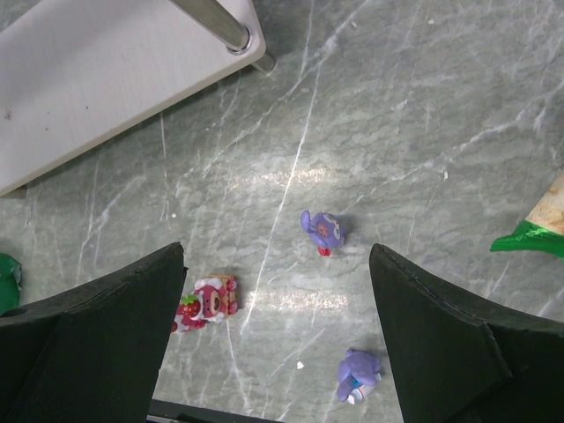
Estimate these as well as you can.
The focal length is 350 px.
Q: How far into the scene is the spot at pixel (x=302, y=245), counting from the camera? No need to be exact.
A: I'd say 40 cm.
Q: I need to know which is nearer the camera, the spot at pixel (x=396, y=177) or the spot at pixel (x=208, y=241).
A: Pretty sure it's the spot at pixel (x=396, y=177).
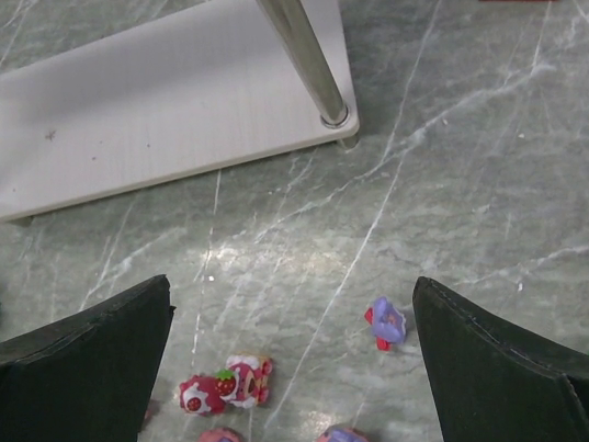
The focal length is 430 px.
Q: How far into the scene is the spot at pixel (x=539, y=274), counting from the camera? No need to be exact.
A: I'd say 40 cm.
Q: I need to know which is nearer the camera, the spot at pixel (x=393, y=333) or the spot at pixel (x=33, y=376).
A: Pretty sure it's the spot at pixel (x=33, y=376).
